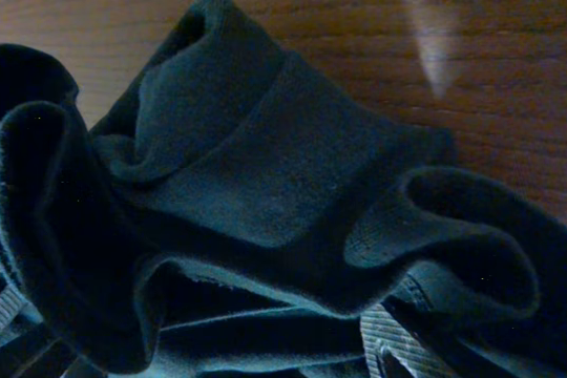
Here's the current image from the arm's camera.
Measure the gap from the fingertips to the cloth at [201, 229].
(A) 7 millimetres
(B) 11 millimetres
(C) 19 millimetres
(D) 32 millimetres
(D)
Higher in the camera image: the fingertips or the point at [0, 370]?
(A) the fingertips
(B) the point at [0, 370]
(A)
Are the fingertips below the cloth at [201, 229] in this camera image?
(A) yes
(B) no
(A)
